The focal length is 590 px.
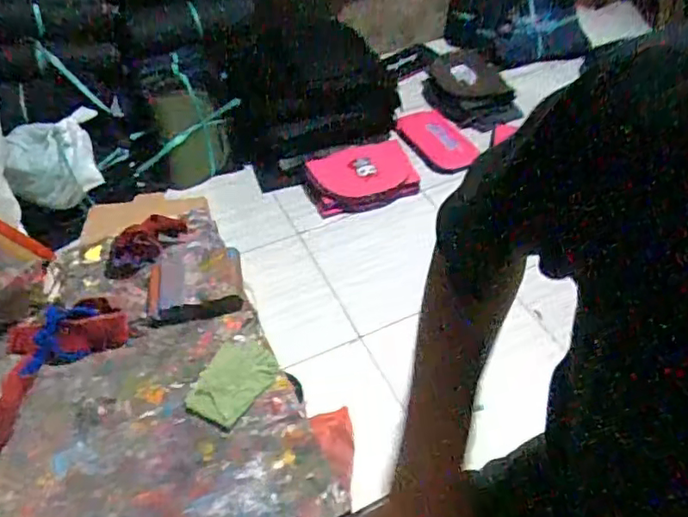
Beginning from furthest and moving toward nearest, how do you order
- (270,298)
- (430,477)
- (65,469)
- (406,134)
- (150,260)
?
(406,134), (270,298), (150,260), (65,469), (430,477)

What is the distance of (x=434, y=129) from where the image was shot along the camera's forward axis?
1.916 meters

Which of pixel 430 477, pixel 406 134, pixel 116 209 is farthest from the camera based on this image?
pixel 406 134

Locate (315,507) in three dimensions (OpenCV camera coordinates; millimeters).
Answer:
(-23, 202, 478)

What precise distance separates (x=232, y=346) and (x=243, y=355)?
18mm

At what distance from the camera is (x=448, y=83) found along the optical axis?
201.7 centimetres

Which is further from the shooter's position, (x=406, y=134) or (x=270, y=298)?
(x=406, y=134)

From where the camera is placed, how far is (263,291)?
4.976ft

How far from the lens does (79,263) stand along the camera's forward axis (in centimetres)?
68.7

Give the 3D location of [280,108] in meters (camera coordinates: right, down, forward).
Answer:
(-0.199, -0.470, 1.837)

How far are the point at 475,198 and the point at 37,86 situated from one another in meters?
1.544

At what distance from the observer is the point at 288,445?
0.518m

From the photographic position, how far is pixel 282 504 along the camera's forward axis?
483mm

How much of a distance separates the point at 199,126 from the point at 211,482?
4.778 ft

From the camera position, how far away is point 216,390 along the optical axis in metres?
0.556

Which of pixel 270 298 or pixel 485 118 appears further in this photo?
pixel 485 118

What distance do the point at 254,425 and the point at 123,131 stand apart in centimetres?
141.5

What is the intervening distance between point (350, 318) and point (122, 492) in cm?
106.4

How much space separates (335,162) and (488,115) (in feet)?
2.084

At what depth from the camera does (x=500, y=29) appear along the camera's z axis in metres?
2.169

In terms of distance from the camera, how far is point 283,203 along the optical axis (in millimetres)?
1740

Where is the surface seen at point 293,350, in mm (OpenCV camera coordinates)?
(-125, 226, 1453)

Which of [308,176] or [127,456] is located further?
[308,176]
